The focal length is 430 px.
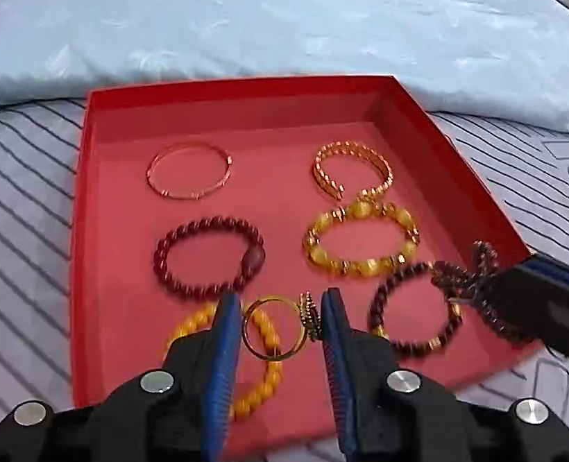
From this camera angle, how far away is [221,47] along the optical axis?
0.341 metres

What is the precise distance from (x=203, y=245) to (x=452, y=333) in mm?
158

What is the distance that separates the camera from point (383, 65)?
1.200ft

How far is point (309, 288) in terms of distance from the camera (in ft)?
0.806

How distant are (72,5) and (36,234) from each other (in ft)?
0.904

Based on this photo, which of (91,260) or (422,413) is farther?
(91,260)

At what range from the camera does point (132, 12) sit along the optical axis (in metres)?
0.364

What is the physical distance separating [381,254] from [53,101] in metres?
0.296

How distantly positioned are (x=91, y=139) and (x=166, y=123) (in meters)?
0.062

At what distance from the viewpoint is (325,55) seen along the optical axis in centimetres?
35.9

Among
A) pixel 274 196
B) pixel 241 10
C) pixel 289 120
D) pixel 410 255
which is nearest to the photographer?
pixel 410 255

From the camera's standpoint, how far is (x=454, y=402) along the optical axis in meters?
0.071

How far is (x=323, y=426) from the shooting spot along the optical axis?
0.640 ft

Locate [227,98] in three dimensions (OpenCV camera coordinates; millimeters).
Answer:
(-42, -97, 300)

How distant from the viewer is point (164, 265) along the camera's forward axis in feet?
0.776

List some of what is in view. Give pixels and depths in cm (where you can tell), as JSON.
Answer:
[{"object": "red tray", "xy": [112, 266], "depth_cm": 23.5}, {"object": "small gold ring", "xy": [274, 329]}]

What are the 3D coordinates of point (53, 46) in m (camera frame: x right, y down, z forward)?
(-0.202, -0.157, 0.307)

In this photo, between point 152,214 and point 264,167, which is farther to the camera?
point 264,167
